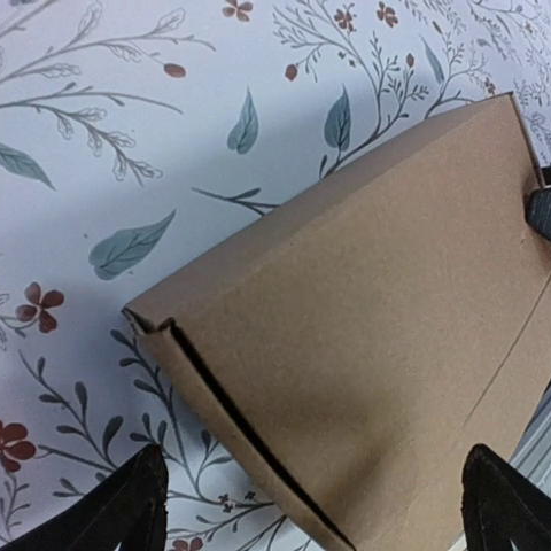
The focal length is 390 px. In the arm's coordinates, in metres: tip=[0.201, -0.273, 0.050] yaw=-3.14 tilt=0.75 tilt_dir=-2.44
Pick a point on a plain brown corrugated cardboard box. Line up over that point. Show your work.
Plain brown corrugated cardboard box: pixel (378, 330)
Spot straight below the gripper: (315, 472)
Gap right in the picture ≈ 0.018 m
Gap up in the picture ≈ 0.037 m
Picture right, in the arm's axes = (cos(yaw), sin(yaw)) = (cos(-3.14), sin(-3.14)) = (-1.000, -0.002)
Picture up, in the arm's axes = (-sin(yaw), cos(yaw)) = (0.002, -1.000)
Move = gap right · picture right + gap up · picture up = 0.018 · (-1.000, -0.002) + 0.037 · (0.002, -1.000) = (-0.018, -0.037) m
New position = tip + move = (0.201, -0.273) + (-0.018, -0.037) = (0.183, -0.310) m
Distance to move = √((-0.018)² + (-0.037)²) = 0.041 m
Lined up before moving (within 0.02 m)? 0.041 ≥ 0.02, so no
